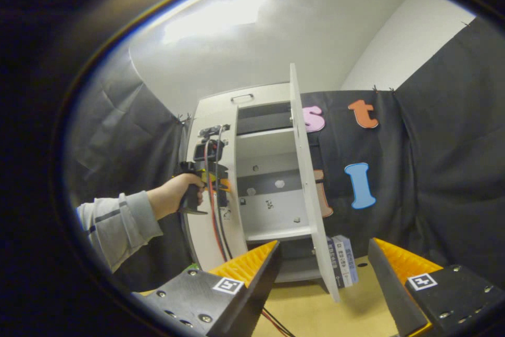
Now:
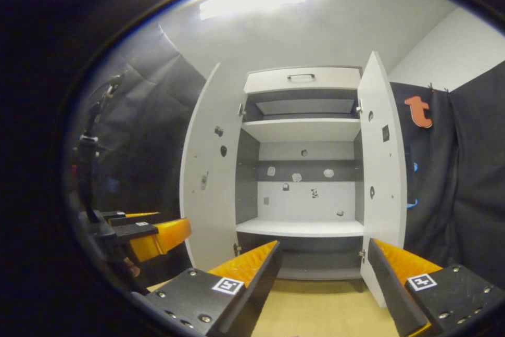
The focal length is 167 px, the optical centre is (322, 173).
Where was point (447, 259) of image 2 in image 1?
[428, 251]
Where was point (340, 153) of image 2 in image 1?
[289, 164]
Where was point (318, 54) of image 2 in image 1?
[271, 74]
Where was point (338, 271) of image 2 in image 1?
[300, 274]
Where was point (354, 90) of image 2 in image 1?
[287, 102]
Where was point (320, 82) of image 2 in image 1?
[258, 100]
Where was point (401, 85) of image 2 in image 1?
[344, 92]
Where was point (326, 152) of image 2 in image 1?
[276, 165]
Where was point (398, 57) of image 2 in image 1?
[347, 67]
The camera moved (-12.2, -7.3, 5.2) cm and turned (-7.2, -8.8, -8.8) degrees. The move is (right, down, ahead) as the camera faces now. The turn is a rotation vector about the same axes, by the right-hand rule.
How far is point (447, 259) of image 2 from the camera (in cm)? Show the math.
Match in image 1: (428, 251)
Lens distortion: too large to triangulate
Depth ≈ 81.9 cm
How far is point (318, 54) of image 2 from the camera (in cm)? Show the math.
Match in image 1: (271, 74)
Lens distortion: too large to triangulate
Depth ≈ 169.4 cm
